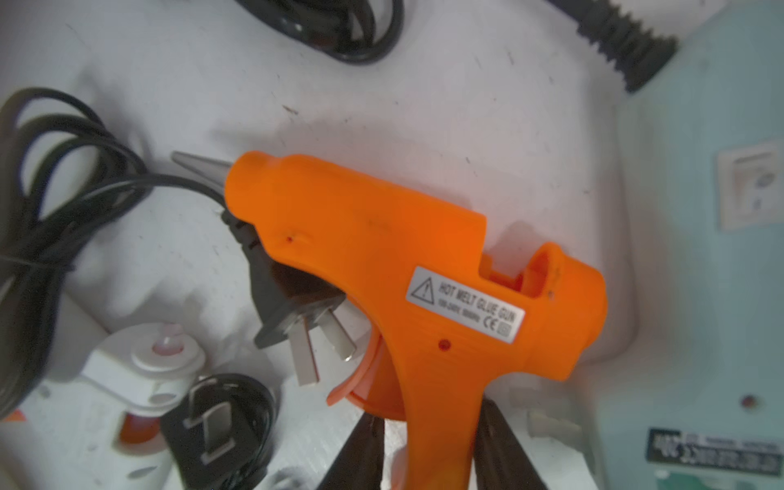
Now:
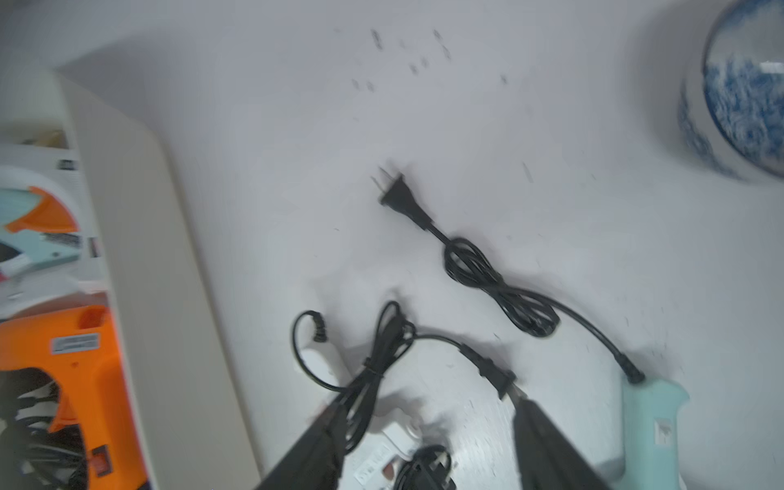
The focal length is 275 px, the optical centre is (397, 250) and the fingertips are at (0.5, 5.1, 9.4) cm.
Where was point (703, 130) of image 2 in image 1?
out of view
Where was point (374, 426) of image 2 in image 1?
[61, 367]
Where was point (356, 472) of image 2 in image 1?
[72, 456]
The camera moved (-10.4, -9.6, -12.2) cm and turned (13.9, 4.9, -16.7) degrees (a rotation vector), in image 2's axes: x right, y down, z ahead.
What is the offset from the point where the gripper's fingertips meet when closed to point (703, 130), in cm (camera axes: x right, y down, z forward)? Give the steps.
Same point in image 1: out of view, so can't triangulate
Depth ~ 18.0 cm
Right of the camera ~ 20.1 cm
Down from the camera ~ -7.4 cm
From the fingertips = (right, down, depth) - fingertips = (20.1, -7.4, 18.0) - (0.5, 5.1, 9.4) = (19.6, -12.5, 8.6) cm
Would closing now pinch that exact spot? no
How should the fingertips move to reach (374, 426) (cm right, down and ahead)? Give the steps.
Same point in image 1: (61, 367)
Lens distortion: small
Corrected for the turn = (61, 367) rotated by (-13.9, -4.9, 16.7) degrees = (-83, 339)
Disparity in x = -83 - 374 = -457 px
Pixels from centre = -83 - 397 = -480 px
Depth = (focal length * move right - pixels from centre * move ahead) / disparity = (275 * (-10.4) - (-480) * (-12.2)) / (-457) = (-2860 - 5856) / (-457) = -8716 / (-457) = 19.1 cm
Right of the camera ~ -1.6 cm
Down from the camera ~ 11.4 cm
From the fingertips = (right, down, depth) - fingertips = (-1.6, 11.4, 19.1) - (0.5, 5.1, 9.4) = (-2.1, 6.3, 9.7) cm
Would closing now pinch that exact spot? no
